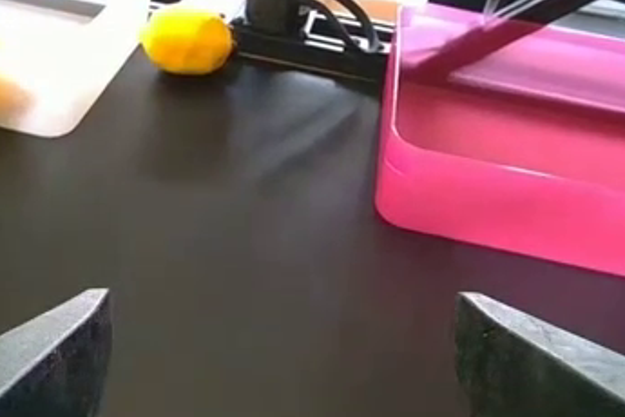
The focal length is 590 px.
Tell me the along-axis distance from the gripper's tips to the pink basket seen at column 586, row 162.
Still 32.5 centimeters.
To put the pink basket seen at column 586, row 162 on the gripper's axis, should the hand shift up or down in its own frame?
Move down.
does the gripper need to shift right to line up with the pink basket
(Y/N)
Y
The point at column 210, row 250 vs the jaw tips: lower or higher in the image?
The point at column 210, row 250 is higher in the image.
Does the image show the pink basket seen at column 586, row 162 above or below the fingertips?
The pink basket seen at column 586, row 162 appears above the fingertips in the image.
